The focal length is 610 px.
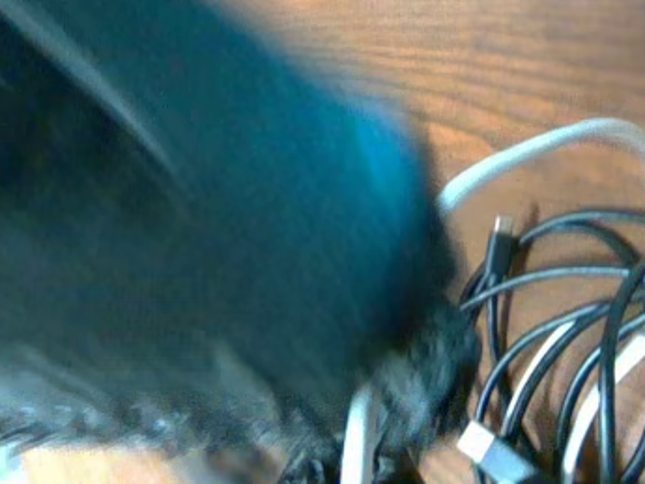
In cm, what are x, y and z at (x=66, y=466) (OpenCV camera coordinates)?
(-26.1, 22.9, 62.1)

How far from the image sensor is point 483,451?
23.9 cm

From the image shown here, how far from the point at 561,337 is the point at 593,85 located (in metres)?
0.125

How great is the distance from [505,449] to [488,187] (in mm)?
138

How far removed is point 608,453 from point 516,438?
46 millimetres

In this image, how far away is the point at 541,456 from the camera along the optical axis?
0.802 ft

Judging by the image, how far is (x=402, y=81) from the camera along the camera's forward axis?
40.6 cm

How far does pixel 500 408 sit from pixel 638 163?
12.1 centimetres

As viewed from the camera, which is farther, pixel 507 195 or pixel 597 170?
pixel 507 195

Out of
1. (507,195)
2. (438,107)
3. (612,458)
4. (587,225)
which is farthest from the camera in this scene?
(438,107)

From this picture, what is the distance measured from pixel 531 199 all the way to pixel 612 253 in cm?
5.3

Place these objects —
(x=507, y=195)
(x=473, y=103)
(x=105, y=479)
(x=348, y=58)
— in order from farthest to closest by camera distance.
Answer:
(x=105, y=479), (x=348, y=58), (x=473, y=103), (x=507, y=195)

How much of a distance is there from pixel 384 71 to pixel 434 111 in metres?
0.074

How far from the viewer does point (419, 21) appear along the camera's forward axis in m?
0.414

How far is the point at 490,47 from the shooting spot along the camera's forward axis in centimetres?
35.2

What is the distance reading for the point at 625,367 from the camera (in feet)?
0.755

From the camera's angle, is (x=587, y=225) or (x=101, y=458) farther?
(x=101, y=458)

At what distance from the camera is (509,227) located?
29.5 cm

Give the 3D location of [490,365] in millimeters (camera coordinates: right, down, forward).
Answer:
(78, 57, 278)

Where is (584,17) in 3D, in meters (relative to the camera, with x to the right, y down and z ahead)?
(0.134, -0.114, 0.305)

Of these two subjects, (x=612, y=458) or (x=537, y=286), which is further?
(x=537, y=286)

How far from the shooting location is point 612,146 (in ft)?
0.880

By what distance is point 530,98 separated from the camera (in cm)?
31.5
